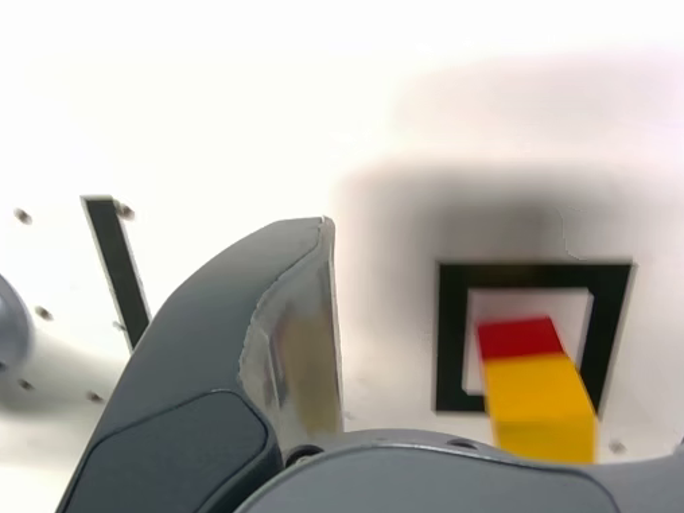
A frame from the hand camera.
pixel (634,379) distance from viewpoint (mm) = 297
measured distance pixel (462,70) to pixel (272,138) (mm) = 93
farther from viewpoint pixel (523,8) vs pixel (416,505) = pixel (523,8)
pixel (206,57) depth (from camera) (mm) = 243
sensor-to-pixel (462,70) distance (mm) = 234
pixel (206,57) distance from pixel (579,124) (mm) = 172
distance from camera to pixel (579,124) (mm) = 239
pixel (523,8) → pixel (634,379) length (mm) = 208
